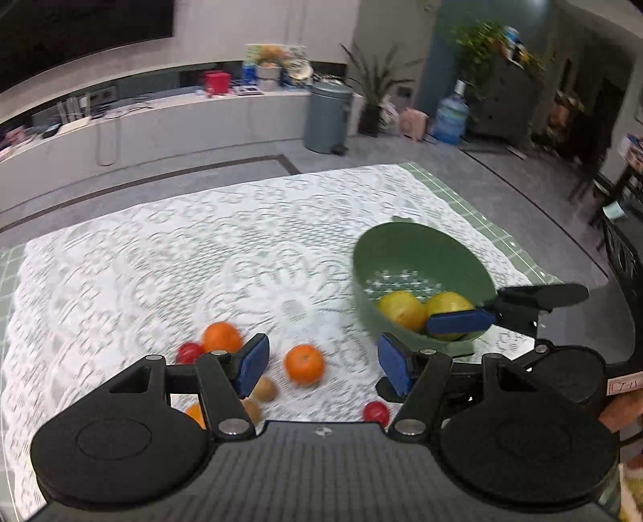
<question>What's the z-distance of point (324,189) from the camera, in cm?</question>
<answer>Maybe 60.7 cm.</answer>
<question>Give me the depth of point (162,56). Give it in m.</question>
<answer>Around 1.218 m.</answer>
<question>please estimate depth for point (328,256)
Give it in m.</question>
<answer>I'd estimate 0.466 m.</answer>
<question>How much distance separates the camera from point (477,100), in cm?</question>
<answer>The depth is 218.5 cm.</answer>
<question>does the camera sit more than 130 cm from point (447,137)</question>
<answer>Yes.</answer>
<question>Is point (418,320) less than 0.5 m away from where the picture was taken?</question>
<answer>Yes.</answer>
